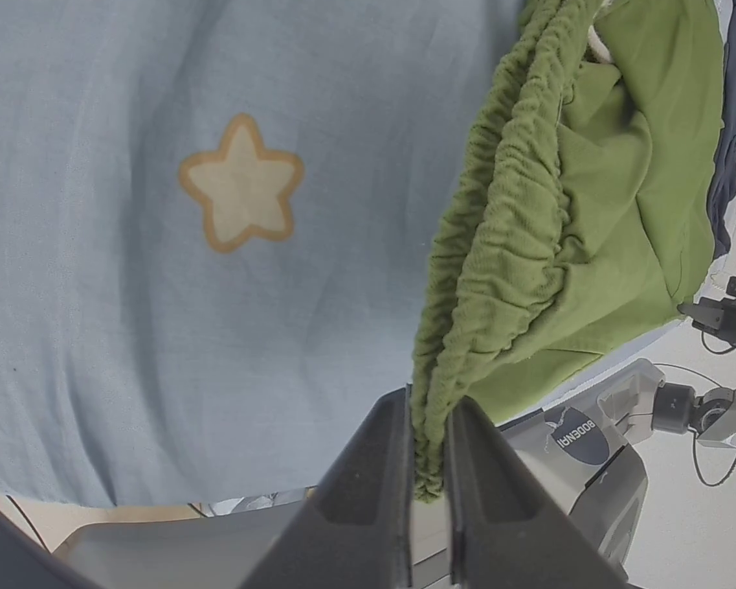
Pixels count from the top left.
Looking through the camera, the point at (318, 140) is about 3.7 in away.
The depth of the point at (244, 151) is 3.4 in.
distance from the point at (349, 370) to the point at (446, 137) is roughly 3.9 in
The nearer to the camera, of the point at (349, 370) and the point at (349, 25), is the point at (349, 25).
